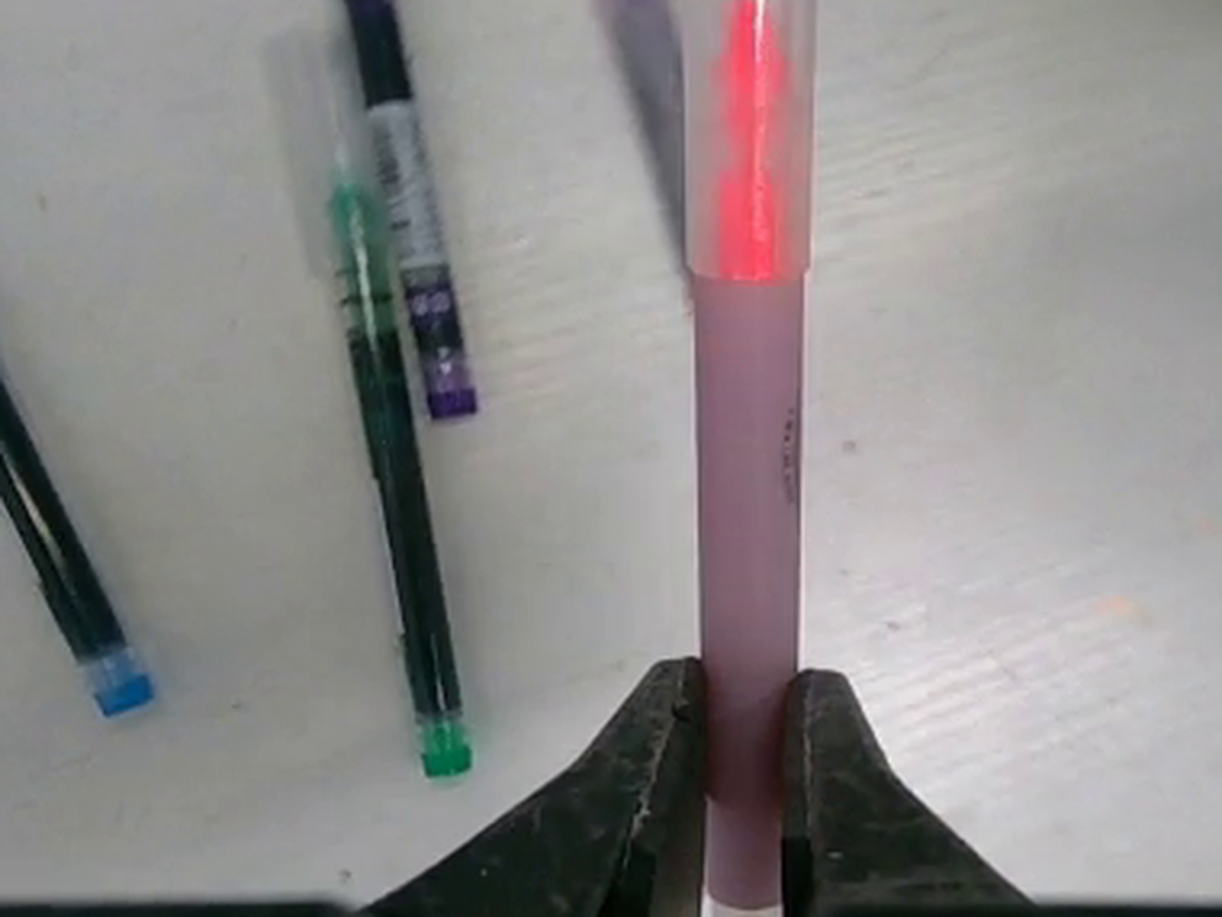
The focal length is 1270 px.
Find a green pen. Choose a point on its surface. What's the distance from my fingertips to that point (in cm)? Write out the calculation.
Where the fingertips would meet: at (753, 698), depth ≈ 14.9 cm
Green pen: at (319, 101), depth ≈ 23.5 cm
Ahead = object depth - fingertip depth = 23.5 - 14.9 = 8.6 cm
Right of the fingertips ≈ -8.4 cm
Down from the fingertips ≈ -10.2 cm
Total distance = √(ahead² + right² + down²) = √(8.6² + (-8.4)² + (-10.2)²) = 15.8 cm
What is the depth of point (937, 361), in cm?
26.3
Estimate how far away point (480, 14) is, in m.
0.240
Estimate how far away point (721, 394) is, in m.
0.135
